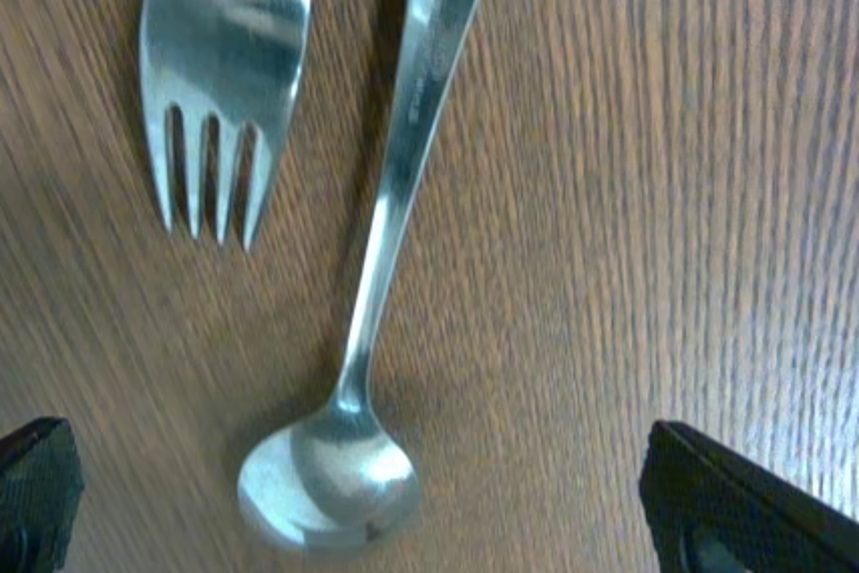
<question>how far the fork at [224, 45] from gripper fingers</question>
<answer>around 0.065m</answer>
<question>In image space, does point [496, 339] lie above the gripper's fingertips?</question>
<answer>yes</answer>
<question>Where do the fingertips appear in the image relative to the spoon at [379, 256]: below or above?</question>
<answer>below</answer>
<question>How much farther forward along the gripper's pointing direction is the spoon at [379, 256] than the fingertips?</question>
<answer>around 0.047m</answer>
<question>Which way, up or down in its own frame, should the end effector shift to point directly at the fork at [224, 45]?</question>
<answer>up</answer>
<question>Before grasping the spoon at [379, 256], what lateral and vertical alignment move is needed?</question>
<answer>right by 0.005m, then up by 0.007m</answer>
